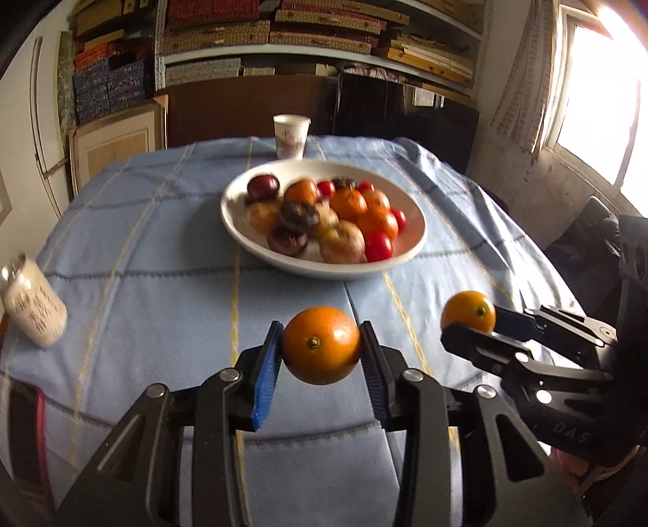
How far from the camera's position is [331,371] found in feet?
0.322

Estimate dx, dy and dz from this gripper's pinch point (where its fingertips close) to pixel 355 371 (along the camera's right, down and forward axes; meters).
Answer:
(0.028, 0.049, 0.055)

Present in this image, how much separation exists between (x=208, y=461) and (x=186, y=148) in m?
0.631

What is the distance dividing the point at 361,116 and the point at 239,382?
4.392 feet

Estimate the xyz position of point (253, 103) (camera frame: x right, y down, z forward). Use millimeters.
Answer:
(-334, -818, 1019)

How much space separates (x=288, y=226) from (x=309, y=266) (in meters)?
0.051

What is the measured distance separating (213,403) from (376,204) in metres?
0.290

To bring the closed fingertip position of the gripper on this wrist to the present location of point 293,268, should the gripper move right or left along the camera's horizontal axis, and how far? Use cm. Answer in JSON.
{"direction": "left", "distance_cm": 2.4}

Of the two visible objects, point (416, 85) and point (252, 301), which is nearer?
point (252, 301)

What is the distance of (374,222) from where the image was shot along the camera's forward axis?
261 millimetres

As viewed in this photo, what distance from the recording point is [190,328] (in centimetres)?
19.3

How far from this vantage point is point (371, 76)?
1047 millimetres

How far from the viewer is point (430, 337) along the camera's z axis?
0.709ft

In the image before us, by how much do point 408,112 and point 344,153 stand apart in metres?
0.942

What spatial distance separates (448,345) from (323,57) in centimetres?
147.1

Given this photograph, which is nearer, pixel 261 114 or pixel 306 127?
pixel 306 127

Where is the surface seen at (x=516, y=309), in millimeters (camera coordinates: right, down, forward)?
(242, 52, 235)

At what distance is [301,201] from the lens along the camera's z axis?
10.20 inches

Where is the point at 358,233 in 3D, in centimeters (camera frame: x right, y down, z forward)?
(3.7, -3.3, 24.1)

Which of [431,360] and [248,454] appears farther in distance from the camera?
[431,360]

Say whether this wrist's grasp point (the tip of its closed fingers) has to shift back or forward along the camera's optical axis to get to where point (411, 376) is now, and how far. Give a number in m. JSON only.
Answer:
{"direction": "back", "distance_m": 0.054}

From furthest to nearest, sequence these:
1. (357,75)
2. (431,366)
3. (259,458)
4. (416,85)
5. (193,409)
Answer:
(416,85) → (357,75) → (431,366) → (259,458) → (193,409)

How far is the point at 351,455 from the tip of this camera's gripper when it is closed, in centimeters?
9.9

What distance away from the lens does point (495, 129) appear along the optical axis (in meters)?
1.122

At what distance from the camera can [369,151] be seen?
1.856 feet

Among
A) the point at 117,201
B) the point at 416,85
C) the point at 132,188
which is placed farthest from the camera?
the point at 416,85

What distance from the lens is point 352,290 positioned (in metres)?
0.247
